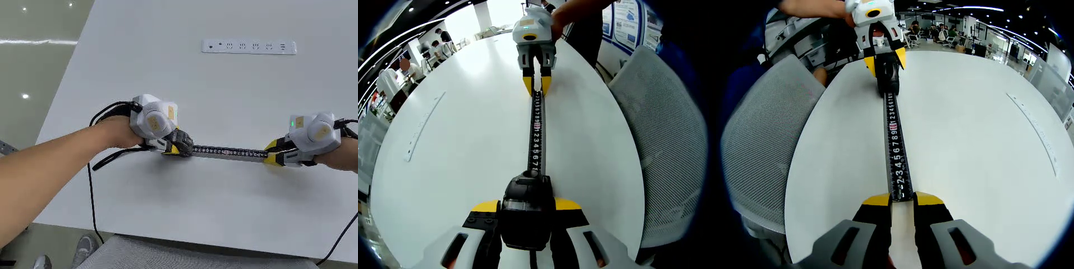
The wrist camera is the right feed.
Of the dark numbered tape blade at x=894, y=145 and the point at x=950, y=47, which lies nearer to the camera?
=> the dark numbered tape blade at x=894, y=145
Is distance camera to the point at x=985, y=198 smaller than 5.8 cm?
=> no
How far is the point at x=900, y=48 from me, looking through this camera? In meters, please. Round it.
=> around 0.19 m
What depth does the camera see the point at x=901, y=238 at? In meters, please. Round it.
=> around 0.10 m
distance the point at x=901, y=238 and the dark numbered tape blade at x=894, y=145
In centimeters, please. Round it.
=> around 11 cm
